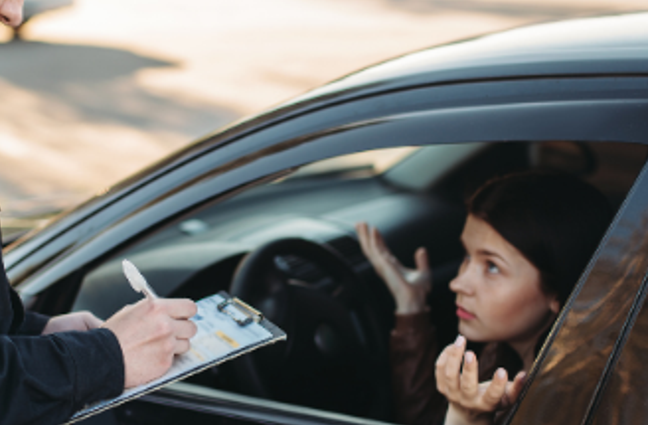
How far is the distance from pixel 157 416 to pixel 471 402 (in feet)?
1.77

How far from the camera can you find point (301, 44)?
13835mm

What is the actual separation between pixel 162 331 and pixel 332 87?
620 millimetres

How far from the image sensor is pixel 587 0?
18123mm

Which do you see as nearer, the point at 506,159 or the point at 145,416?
the point at 145,416

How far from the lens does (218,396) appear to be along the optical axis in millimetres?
1718

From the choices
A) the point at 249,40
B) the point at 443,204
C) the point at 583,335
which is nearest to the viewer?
the point at 583,335

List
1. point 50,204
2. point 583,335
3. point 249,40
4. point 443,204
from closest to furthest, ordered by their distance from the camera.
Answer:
point 583,335, point 443,204, point 50,204, point 249,40

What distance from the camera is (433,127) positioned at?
1.62 meters

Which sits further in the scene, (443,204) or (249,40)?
(249,40)

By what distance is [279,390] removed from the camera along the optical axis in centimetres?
207

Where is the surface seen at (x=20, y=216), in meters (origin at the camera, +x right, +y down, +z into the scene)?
(-1.00, 0.01, 3.20)

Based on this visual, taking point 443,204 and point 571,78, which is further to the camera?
point 443,204

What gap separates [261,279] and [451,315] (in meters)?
0.48

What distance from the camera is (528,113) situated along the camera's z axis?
1.54 metres

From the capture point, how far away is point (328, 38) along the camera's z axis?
14190mm

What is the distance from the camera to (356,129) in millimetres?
1690

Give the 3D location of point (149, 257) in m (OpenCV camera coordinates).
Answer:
(-0.42, 0.11, 2.36)

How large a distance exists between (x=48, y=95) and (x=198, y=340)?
9481 millimetres

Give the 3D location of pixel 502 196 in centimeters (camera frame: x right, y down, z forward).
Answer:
(34, -3, 194)

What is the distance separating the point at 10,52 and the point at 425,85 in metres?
13.1

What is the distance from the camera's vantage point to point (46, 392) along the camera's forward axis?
1319 millimetres

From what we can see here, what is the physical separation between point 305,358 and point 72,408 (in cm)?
85
